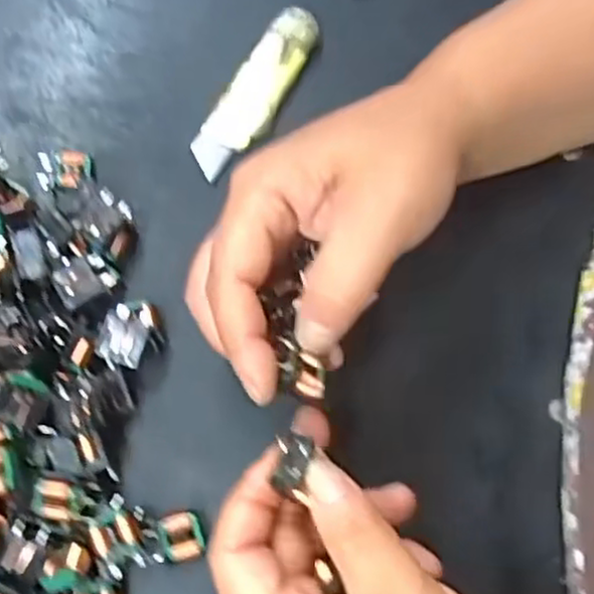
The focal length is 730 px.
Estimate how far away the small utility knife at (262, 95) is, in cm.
34.3
